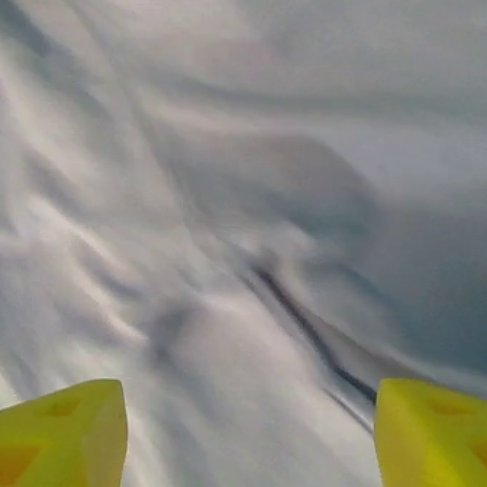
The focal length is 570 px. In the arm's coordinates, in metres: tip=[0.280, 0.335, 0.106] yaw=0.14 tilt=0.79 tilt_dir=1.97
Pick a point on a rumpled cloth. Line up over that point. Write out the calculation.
Rumpled cloth: at (283, 134)
Spot straight below the gripper: (322, 388)
Offset right in the image ≈ -0.008 m
Offset up in the image ≈ 0.085 m
Image right, in the arm's axes = (cos(yaw), sin(yaw)) = (cos(0.14), sin(0.14)) = (0.990, 0.140)
Image up, in the arm's axes = (-sin(yaw), cos(yaw)) = (-0.140, 0.990)
Move = offset right × image right + offset up × image up = -0.008 × (0.990, 0.140) + 0.085 × (-0.140, 0.990) = (-0.020, 0.083) m
New position = tip + move = (0.280, 0.335) + (-0.020, 0.083) = (0.260, 0.418) m
Length of the move = √((-0.020)² + 0.083²) = 0.085 m
Lined up before moving (within 0.02 m)? 0.085 ≥ 0.02, so no
